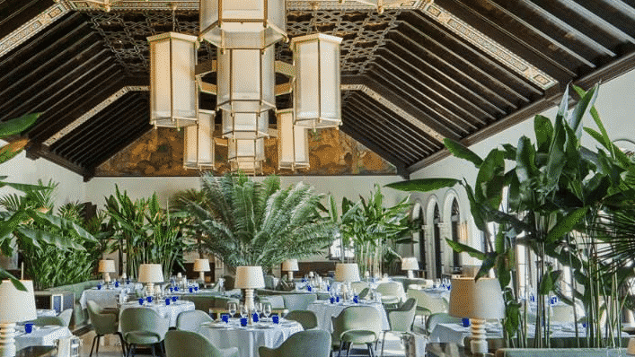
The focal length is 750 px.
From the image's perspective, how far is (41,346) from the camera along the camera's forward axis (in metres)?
6.08

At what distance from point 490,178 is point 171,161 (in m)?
17.1

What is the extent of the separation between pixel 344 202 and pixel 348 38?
5.72m

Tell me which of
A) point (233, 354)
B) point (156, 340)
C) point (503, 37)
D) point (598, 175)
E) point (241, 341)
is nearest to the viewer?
point (598, 175)

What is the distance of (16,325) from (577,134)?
18.8 ft

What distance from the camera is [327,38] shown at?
276 inches

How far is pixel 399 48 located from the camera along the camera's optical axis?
45.1 ft

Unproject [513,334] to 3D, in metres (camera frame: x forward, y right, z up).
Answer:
(5.82, 1.46, -1.16)

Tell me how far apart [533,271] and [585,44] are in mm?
3051

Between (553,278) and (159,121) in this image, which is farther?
(159,121)

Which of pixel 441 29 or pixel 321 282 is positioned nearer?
pixel 441 29

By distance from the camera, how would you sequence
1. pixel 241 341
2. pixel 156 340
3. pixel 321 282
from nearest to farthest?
1. pixel 241 341
2. pixel 156 340
3. pixel 321 282

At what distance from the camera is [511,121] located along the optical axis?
13.0 metres

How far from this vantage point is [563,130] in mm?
5162

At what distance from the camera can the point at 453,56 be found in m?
12.5

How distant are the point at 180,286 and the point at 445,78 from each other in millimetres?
6090

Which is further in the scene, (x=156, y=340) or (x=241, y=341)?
(x=156, y=340)

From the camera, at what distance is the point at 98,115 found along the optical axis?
18.1 metres

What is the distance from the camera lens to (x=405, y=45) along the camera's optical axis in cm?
1342

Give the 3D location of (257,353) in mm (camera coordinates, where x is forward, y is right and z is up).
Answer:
(7349, -595, -1709)

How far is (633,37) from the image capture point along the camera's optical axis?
8.69 meters

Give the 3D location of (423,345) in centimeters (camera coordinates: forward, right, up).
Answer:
(587, 80, -128)

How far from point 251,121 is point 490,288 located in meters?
3.73
